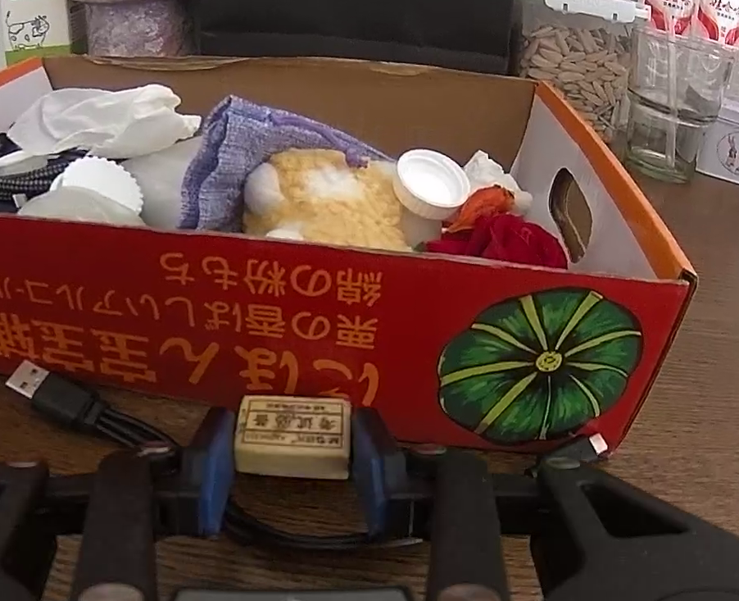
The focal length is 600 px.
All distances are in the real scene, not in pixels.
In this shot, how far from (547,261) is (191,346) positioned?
0.122 meters

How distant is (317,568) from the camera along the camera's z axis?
0.151 metres

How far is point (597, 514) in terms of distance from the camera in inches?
3.24

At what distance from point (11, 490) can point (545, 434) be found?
0.154m

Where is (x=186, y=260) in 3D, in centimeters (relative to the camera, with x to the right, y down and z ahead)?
(-4.8, -1.0, 15.4)

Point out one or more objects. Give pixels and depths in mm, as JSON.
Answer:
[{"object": "red box", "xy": [145, 334], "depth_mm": 171}, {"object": "tan block", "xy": [292, 428], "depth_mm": 140}]

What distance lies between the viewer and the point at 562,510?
0.258 feet

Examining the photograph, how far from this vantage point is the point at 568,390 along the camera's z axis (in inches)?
6.81

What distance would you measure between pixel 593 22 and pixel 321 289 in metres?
0.401

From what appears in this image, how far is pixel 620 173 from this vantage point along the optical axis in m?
0.215

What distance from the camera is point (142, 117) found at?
24.4 cm

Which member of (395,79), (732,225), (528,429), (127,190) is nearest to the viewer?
(528,429)

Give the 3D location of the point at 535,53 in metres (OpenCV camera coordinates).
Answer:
(0.139, -0.196, 0.452)

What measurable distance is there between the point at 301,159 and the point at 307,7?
0.291m

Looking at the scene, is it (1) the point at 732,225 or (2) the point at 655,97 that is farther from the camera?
(2) the point at 655,97

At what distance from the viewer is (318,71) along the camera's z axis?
342 mm

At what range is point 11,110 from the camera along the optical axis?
0.310 metres

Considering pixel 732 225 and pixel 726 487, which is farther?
pixel 732 225
